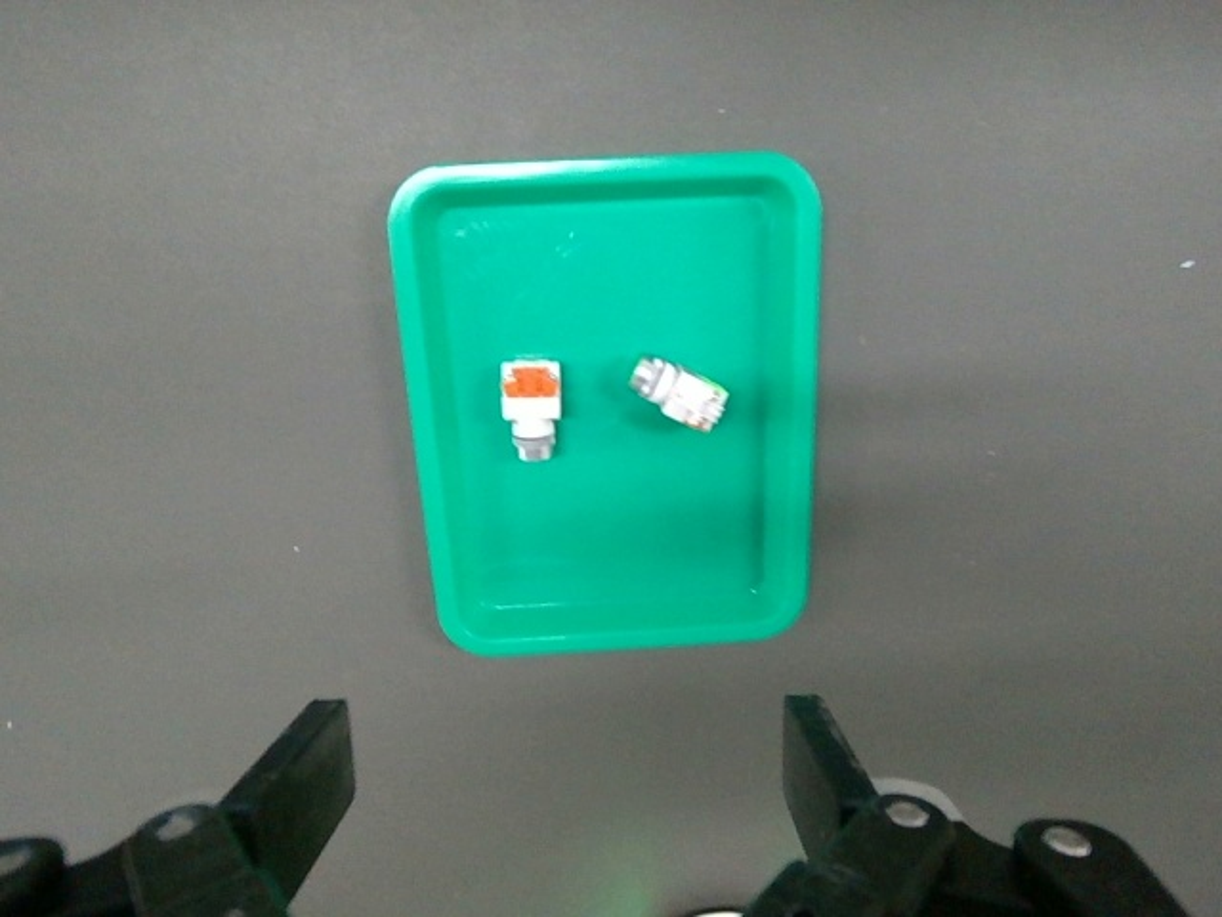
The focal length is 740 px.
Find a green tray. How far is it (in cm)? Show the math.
Position in the image: (659, 533)
Opposite edges: (602, 158), (624, 649)
Span in the image = √((624 − 602)² + (649 − 158)²) = 491 px
True span ≈ 33.3 cm
Distance from the camera = focal length × true span ÷ span in the image = 740 × 33.3 ÷ 491 = 50.2 cm
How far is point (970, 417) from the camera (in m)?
0.527
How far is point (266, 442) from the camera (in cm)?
51.0
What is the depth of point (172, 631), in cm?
54.9
